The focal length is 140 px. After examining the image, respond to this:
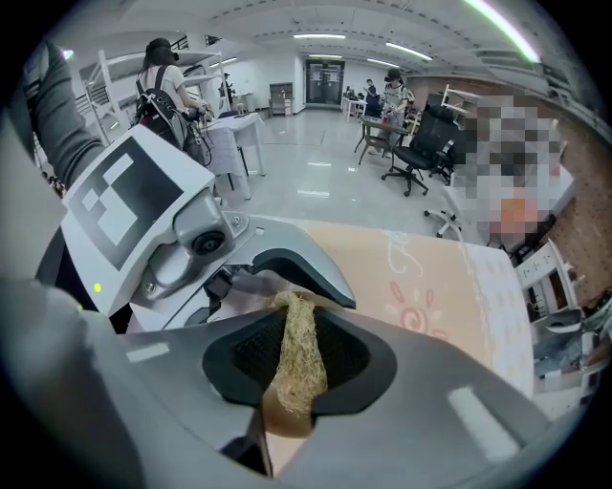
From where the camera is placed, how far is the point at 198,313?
7.9 cm

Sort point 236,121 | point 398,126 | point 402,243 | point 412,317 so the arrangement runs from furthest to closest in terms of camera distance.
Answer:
point 398,126
point 236,121
point 402,243
point 412,317

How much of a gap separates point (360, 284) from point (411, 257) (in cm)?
10.3

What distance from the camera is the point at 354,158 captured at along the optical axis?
217.7 centimetres

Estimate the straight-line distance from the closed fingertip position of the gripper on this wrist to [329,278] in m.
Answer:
0.035

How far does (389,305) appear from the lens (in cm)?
15.8

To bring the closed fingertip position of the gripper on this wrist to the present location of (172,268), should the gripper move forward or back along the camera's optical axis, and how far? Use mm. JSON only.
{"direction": "back", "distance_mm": 31}

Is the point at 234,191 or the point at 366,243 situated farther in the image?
the point at 234,191

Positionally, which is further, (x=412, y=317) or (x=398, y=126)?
(x=398, y=126)

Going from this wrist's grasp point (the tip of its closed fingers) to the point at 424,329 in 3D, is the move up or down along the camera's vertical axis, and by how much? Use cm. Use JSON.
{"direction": "down", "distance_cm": 6.3}

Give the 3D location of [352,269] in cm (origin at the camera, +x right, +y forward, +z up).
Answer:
(6.5, 18.8, -4.2)

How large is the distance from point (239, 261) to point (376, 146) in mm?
2505

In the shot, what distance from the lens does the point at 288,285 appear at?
0.176 metres

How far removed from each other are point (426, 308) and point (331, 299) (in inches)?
5.99

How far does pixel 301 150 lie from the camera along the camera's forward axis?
2.349 m

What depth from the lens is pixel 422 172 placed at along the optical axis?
2009 mm

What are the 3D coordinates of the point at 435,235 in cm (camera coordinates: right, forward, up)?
(138.6, 121.9, 3.8)

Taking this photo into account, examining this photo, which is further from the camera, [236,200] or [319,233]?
[236,200]

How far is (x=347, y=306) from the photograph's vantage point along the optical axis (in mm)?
116

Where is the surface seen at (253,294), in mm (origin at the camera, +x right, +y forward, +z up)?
(-63, 169, -70)

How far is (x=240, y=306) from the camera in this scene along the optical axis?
6.29 inches

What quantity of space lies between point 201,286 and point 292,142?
3229 mm

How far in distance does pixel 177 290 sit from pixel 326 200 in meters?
1.559

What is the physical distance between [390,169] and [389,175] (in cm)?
31.6

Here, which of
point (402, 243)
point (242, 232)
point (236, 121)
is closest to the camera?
point (242, 232)

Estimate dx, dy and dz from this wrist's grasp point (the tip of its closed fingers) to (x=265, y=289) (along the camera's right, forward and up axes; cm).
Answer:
(-4.2, 6.6, -1.1)

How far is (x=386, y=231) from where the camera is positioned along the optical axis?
229mm
